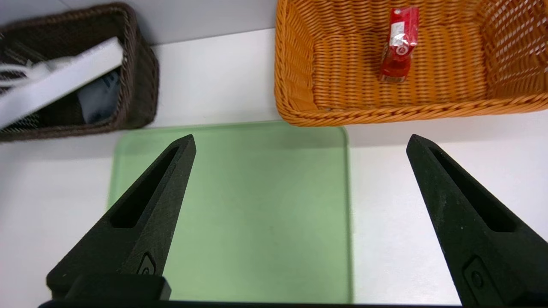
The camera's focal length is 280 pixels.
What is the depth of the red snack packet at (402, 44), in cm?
29.0
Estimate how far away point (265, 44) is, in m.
0.46
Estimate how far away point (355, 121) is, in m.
0.31
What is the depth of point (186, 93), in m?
0.47
